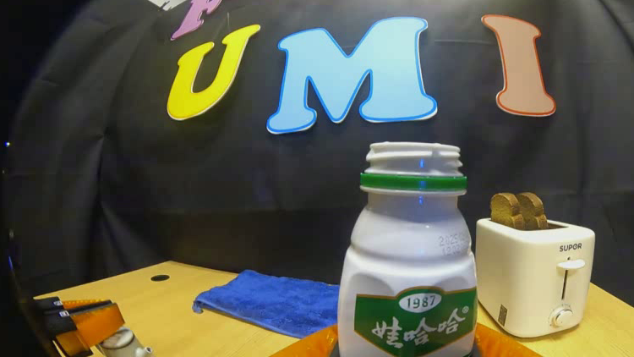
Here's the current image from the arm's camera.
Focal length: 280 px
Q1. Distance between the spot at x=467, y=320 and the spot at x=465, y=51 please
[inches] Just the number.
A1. 22.7

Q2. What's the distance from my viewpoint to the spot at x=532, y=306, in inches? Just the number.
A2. 7.9

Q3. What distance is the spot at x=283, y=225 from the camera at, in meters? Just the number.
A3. 0.563

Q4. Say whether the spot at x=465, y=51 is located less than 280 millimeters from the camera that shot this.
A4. no

